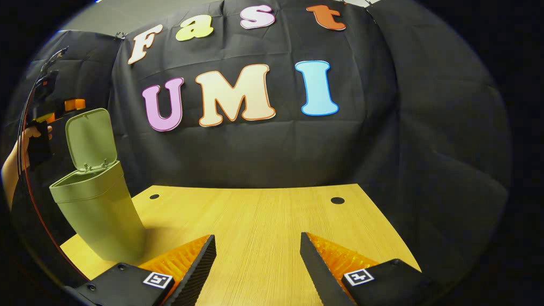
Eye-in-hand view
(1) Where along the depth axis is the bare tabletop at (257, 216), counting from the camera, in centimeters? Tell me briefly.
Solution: 50.9 cm or so.
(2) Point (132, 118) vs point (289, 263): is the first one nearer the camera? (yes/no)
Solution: No.
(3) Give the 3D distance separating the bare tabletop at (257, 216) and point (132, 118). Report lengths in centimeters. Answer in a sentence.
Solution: I'd say 92.6 cm.
